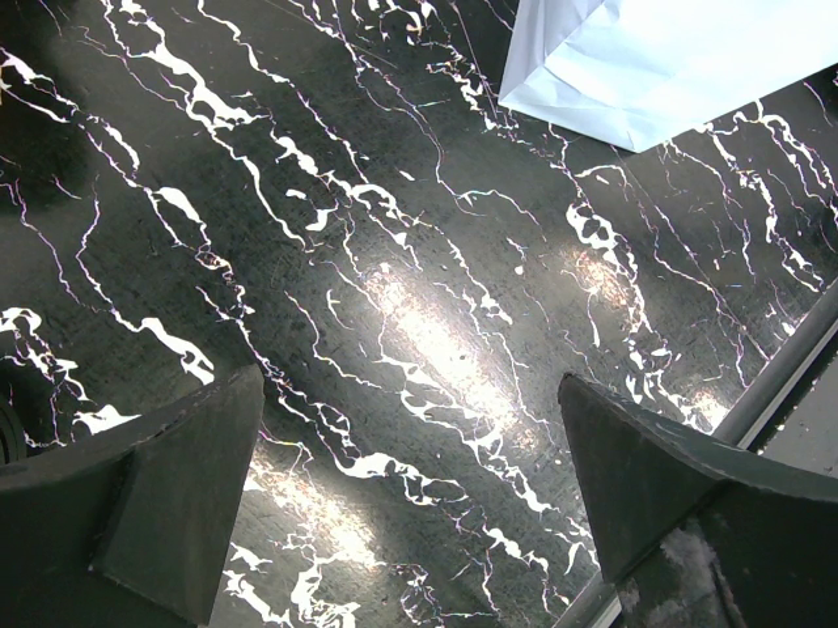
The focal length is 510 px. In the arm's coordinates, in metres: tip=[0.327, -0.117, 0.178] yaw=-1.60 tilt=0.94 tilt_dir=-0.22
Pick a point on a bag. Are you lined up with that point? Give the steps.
Bag: pixel (626, 72)
Going straight down, the gripper lands at: (345, 362)
Error right in the picture ≈ 0.133 m
Error up in the picture ≈ 0.157 m
Picture right, in the arm's axes = (cos(yaw), sin(yaw)) = (cos(-1.60), sin(-1.60)) = (-0.029, -1.000)
Picture up, in the arm's axes = (-sin(yaw), cos(yaw)) = (1.000, -0.029)
Move = error right · picture right + error up · picture up = 0.133 · (-0.029, -1.000) + 0.157 · (1.000, -0.029) = (0.153, -0.138) m
Goal = tip + move = (0.327, -0.117) + (0.153, -0.138) = (0.480, -0.255) m
Distance to move = √(0.153² + (-0.138)²) = 0.206 m
Lined up (within 0.02 m)? 0.206 ≥ 0.02, so no
